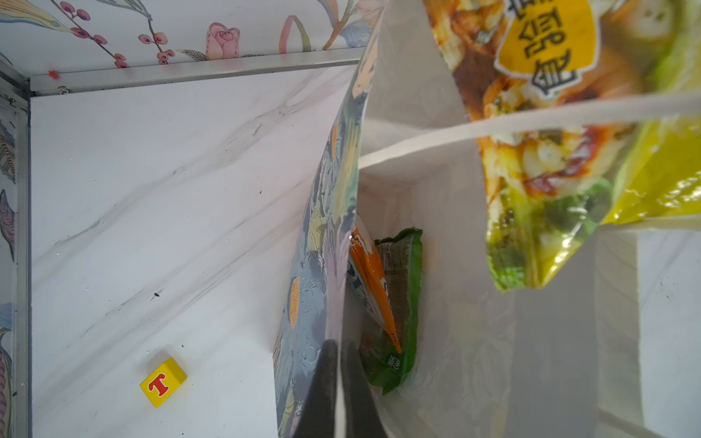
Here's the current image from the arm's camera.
please estimate depth for pixel 182,401
Round it. Tell me briefly.
I'd say 29 cm.
Can you tell how far pixel 602,81 is from the camera? Round it. Tell me briefly.
7 cm.
Could you tell me how far apart pixel 244,181 and pixel 492,40 really are? Round it. Tell me briefly.
Estimated: 32 cm.
is pixel 244,181 more distant from the lens than pixel 492,40
True or false?
True
I'm wondering how far pixel 214,16 is from pixel 256,214. Round it. Tell me briefly.
~25 cm
What's the depth to pixel 256,214? Round it. Tell me briefly.
The depth is 34 cm.
Calculate the distance from pixel 182,401 to pixel 340,381. Round it. Tell me briefly.
About 31 cm apart.
Compute the depth difference, pixel 214,16 minus pixel 340,381. Round it. Tell me briefly.
Pixel 214,16 sits 25 cm further back.
